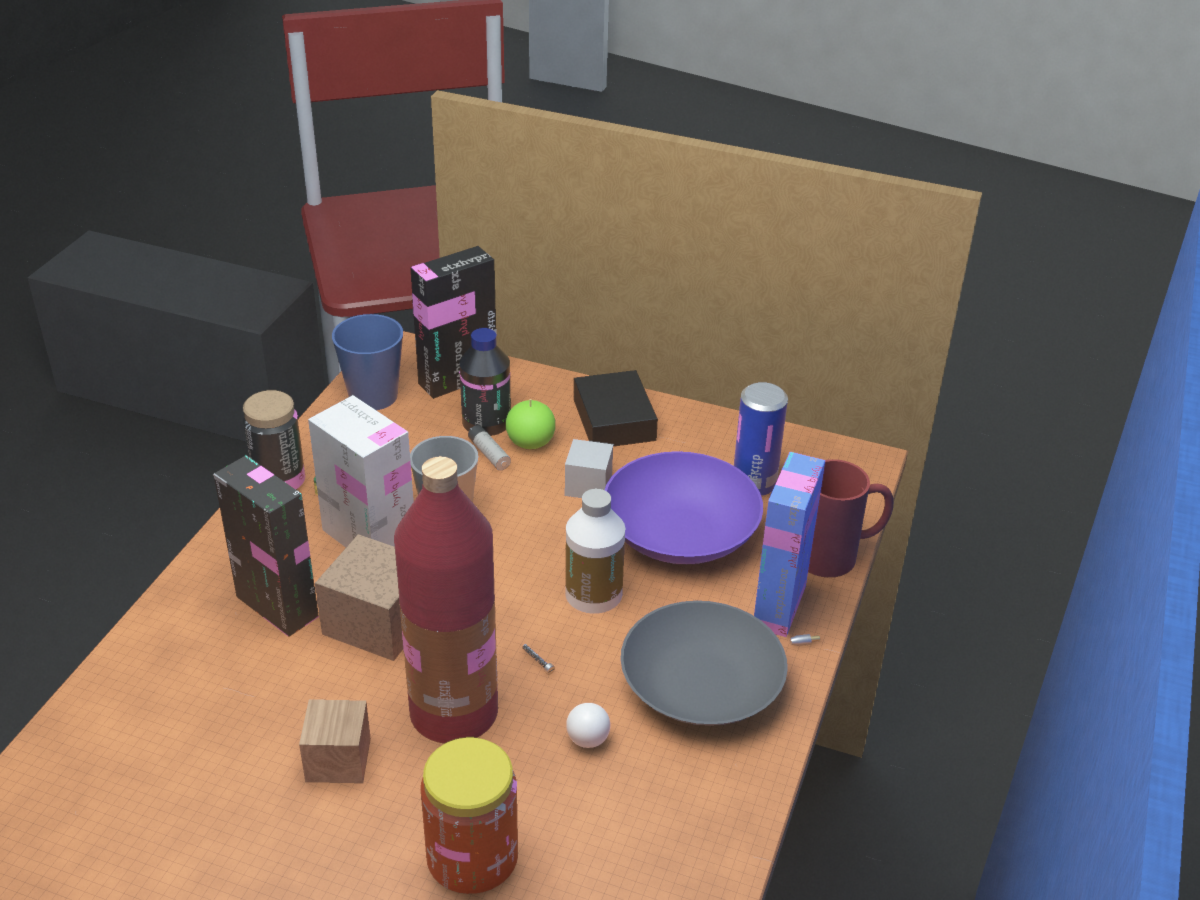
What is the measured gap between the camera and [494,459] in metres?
1.714

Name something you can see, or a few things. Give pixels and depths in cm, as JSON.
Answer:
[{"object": "jar", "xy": [470, 815], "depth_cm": 119.7}, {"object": "box", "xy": [360, 472], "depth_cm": 150.4}]

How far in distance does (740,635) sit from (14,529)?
185.9cm

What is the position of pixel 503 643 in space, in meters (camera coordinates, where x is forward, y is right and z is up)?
(1.503, -0.101, -0.202)

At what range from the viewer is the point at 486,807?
1.197 meters

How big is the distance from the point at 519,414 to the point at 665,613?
13.81 inches

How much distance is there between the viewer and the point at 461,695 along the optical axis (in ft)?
4.451

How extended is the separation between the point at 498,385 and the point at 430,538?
51.0 centimetres

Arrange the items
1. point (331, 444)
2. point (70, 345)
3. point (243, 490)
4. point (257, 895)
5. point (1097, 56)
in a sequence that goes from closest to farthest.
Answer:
point (257, 895)
point (243, 490)
point (331, 444)
point (70, 345)
point (1097, 56)

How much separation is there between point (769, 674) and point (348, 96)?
1.775 metres

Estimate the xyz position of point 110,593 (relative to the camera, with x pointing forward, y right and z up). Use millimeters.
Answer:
(2696, -916, -269)

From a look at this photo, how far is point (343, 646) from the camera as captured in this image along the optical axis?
149.4 centimetres

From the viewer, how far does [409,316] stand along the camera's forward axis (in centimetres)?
344.7

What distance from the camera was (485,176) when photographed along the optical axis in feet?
6.587

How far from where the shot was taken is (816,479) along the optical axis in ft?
4.735

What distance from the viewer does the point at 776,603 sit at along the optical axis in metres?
1.494

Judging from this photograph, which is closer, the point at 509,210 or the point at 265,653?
the point at 265,653

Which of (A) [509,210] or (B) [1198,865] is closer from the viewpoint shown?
(A) [509,210]
